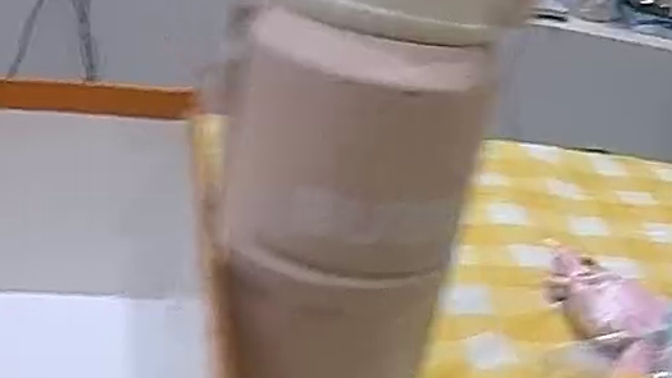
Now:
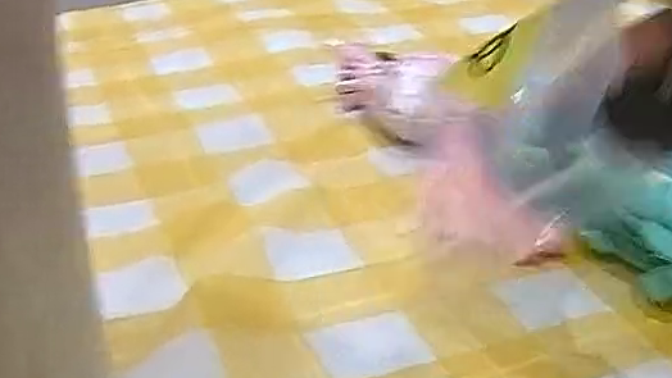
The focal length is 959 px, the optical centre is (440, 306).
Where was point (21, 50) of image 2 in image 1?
[428, 307]
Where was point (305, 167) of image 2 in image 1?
[520, 345]
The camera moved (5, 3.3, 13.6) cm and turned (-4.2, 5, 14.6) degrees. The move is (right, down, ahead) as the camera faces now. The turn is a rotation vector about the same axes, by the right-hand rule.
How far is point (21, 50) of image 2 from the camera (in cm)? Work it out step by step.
Same point in image 1: (428, 307)
Lens distortion: too large to triangulate
Depth: about 17.2 cm
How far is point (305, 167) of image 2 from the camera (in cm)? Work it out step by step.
Same point in image 1: (520, 345)
Lens distortion: small
Corrected for the turn = (520, 345) rotated by (4.2, -5, -14.6) degrees = (435, 265)
Disparity in x = 435 - 305 = 130 px
Pixels from centre = 435 - 440 = -5 px
Depth = (focal length * move right - pixels from centre * move ahead) / disparity = (959 * 5 - (-5) * 13.6) / 130 = (4795 - (-68)) / 130 = 4863 / 130 = 37.4 cm
